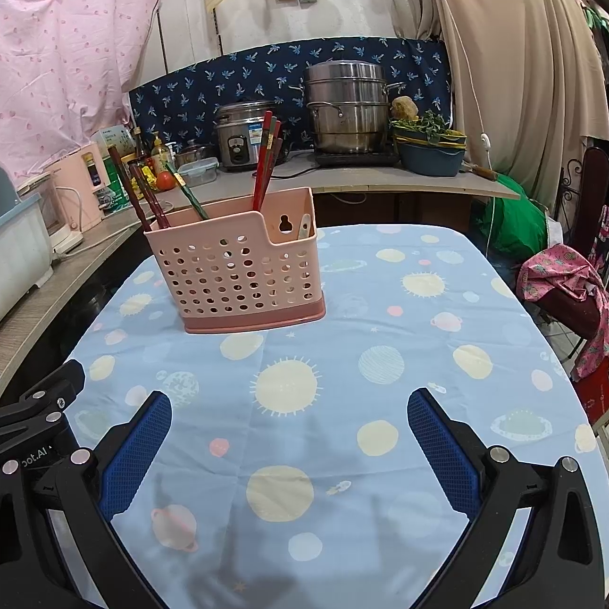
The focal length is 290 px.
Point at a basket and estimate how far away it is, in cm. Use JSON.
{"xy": [239, 271], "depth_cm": 30.8}
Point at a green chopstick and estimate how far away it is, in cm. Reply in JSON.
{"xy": [197, 205], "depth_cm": 31.6}
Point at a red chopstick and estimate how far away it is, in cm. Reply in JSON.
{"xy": [268, 116], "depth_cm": 24.7}
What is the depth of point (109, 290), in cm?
67.7
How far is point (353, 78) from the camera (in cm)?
65.4
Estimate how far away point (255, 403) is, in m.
0.272
